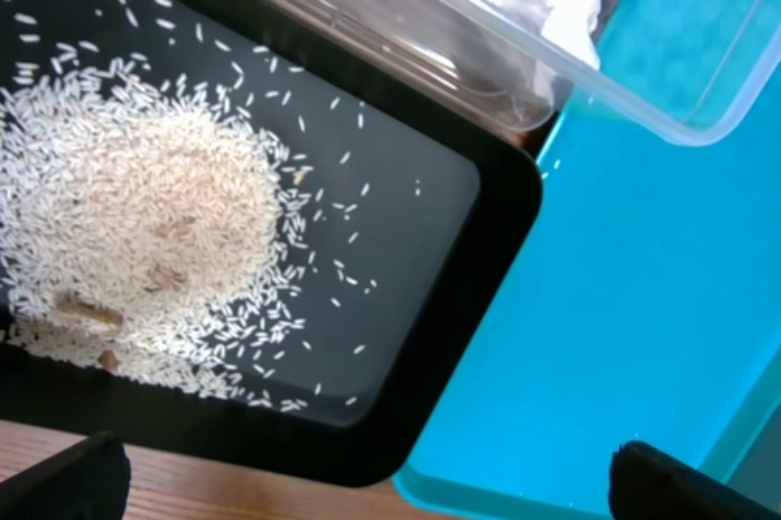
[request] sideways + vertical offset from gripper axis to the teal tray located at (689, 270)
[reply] Shift 21.1 cm right and 6.8 cm down.
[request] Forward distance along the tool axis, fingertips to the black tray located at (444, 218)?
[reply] Approx. 18.6 cm.
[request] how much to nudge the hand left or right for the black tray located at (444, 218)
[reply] From here, 3.8 cm right.
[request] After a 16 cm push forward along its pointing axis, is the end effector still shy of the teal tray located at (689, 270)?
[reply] yes
